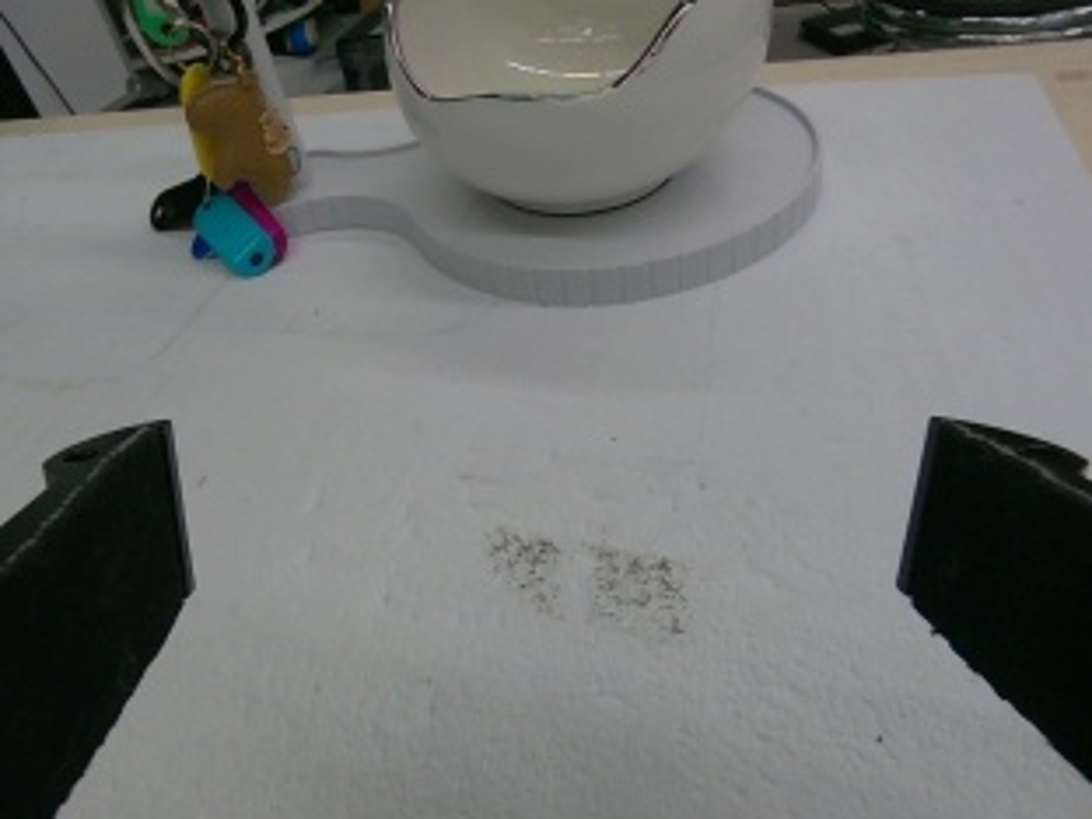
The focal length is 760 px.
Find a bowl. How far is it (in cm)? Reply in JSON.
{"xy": [568, 96], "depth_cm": 23.0}
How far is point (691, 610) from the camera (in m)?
0.18
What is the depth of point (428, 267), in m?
0.31
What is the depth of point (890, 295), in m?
0.24
